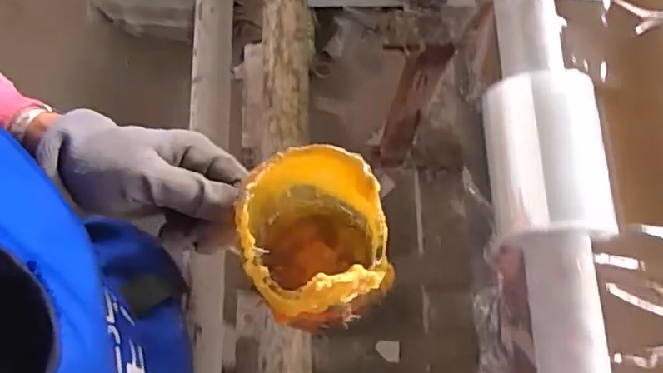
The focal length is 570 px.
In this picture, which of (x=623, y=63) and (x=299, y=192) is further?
(x=623, y=63)

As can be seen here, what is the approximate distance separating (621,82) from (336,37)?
1.107 m

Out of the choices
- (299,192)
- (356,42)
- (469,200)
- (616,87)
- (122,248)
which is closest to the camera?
(299,192)

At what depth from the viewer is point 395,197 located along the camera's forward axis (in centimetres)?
122.3

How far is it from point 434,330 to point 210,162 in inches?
38.35

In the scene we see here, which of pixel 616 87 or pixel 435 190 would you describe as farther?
pixel 435 190

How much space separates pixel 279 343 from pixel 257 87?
2.985 ft

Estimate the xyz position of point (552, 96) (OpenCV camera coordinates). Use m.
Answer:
(0.144, -0.059, 0.373)

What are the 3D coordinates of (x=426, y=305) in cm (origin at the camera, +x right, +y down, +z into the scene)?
(20.4, 25.7, 123.6)

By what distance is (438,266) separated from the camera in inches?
48.73

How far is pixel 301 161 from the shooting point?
1.085ft

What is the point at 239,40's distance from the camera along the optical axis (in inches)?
53.16

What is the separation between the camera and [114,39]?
5.384ft

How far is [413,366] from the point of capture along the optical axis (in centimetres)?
122.2

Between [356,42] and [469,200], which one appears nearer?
[469,200]

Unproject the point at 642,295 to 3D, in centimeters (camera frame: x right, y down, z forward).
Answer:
(18.9, 6.6, 34.8)

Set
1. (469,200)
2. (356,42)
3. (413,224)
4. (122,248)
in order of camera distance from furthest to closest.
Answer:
(356,42), (469,200), (413,224), (122,248)

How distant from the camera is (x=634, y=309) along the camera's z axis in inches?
13.54

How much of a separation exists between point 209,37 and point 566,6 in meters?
0.497

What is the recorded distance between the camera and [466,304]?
3.918ft

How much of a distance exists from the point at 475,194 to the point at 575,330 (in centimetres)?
106.5

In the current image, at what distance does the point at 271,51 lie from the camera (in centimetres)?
58.4

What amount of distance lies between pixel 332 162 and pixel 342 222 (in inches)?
2.85
